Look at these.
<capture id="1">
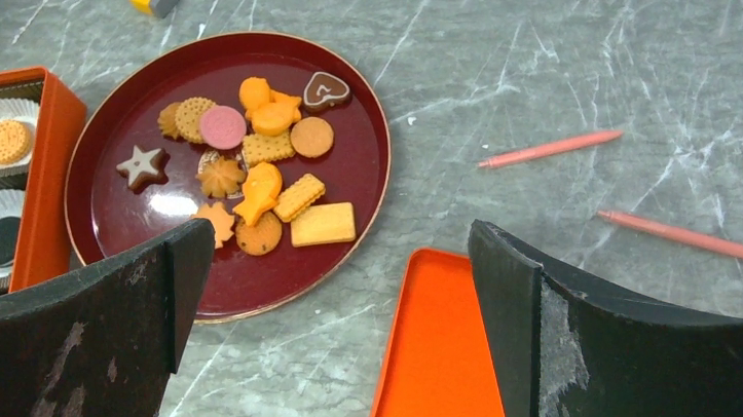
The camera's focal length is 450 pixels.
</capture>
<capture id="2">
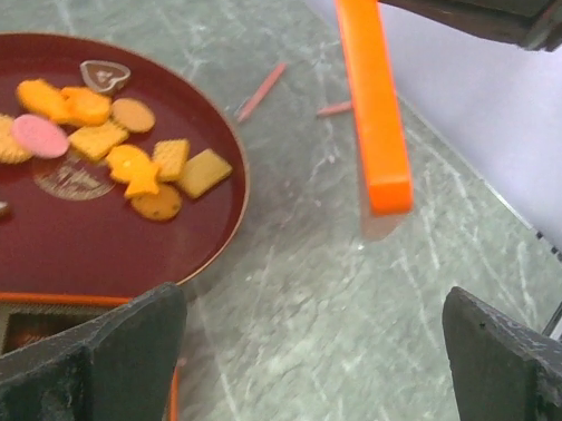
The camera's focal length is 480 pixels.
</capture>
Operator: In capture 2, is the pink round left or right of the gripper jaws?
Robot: left
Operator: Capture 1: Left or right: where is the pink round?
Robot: left
